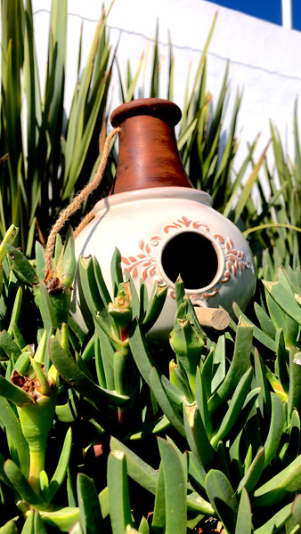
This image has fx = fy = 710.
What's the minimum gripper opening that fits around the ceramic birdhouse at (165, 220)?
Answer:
142 millimeters
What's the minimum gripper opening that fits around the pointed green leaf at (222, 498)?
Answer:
15 millimeters
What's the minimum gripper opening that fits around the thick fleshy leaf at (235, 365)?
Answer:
11 millimeters
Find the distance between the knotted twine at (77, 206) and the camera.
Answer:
719 millimeters
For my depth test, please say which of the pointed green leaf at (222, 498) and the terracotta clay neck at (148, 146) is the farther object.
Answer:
the terracotta clay neck
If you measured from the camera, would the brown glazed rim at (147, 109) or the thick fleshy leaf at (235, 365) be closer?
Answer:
the thick fleshy leaf
